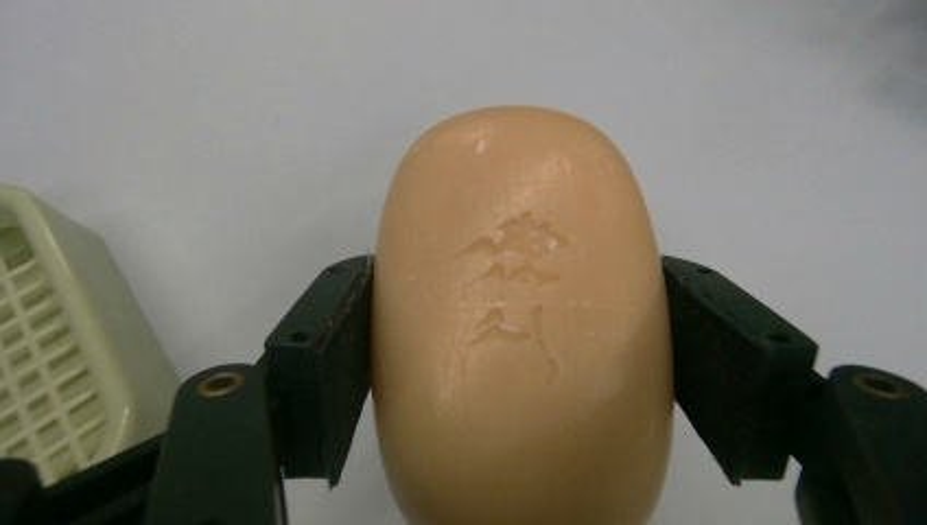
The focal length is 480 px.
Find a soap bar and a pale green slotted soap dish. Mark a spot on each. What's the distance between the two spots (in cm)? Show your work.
Soap bar: at (519, 344), depth ~ 7.6 cm
Pale green slotted soap dish: at (103, 414), depth ~ 13.0 cm
Gap in the image plane ~ 11.2 cm
Depth gap = 13.0 - 7.6 = 5.4 cm
Total distance = sqrt(gap in the image plane**2 + depth gap**2) = sqrt(11.2**2 + 5.4**2) = 12.4 cm
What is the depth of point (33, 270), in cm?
16.7
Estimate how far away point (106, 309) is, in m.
0.15
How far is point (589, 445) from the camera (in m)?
0.07
